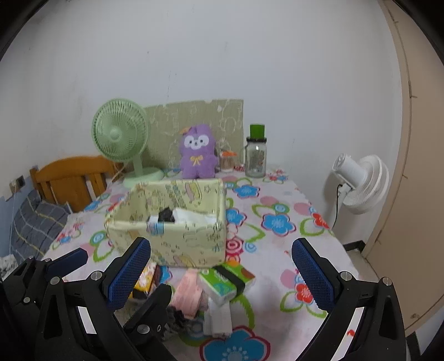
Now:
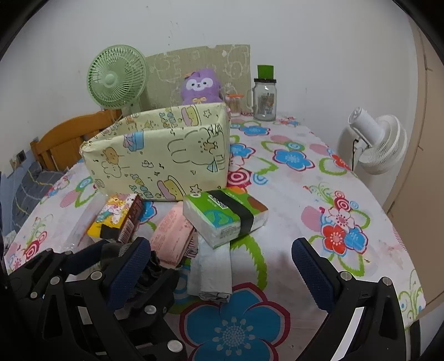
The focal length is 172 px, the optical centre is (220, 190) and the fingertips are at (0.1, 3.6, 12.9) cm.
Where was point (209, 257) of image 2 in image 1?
[216, 311]
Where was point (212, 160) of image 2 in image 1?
[216, 245]
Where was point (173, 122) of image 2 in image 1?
[178, 194]
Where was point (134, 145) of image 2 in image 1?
[155, 232]
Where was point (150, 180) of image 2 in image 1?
[168, 254]
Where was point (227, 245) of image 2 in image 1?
[228, 303]
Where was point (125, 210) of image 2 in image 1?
[149, 277]
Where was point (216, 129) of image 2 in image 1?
[219, 227]
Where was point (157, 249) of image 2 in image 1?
[179, 307]
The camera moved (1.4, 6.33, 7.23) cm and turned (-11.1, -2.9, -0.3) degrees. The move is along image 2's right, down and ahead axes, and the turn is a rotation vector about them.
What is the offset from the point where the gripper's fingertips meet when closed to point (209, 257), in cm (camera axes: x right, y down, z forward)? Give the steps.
Same point in image 1: (216, 311)
Lens distortion: noticeable, but triangulation still works here
Without the rotation = (216, 311) rotated by (11.1, 2.9, 0.3) degrees = (224, 267)
Parallax in x = 224 - 209 = 15 px
Pixels from centre = 224 - 220 = 4 px
Depth = (focal length * move right - pixels from centre * move ahead) / parallax = (172 * 1.4 - 4 * 7.23) / 15 = (240.8 - 28.92) / 15 = 211.88 / 15 = 14.1 cm
Right of the camera: about -1.0 cm
Down from the camera: about 5.9 cm
Offset = (right, down, depth) - fingertips = (-1.0, 5.9, 14.1) - (0.1, 3.6, 12.9) = (-1.1, 2.3, 1.2) cm
Is that point where the fingertips would close? no
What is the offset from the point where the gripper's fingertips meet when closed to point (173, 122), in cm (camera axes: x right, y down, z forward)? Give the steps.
Same point in image 1: (178, 194)
Lens distortion: too large to triangulate
Depth by eye: about 29.1 cm
Right of the camera: about -8.7 cm
Down from the camera: about -12.6 cm
Offset = (right, down, depth) - fingertips = (-8.7, -12.6, 29.1) - (0.1, 3.6, 12.9) = (-8.8, -16.2, 16.2) cm
Is that point where the fingertips would close? no
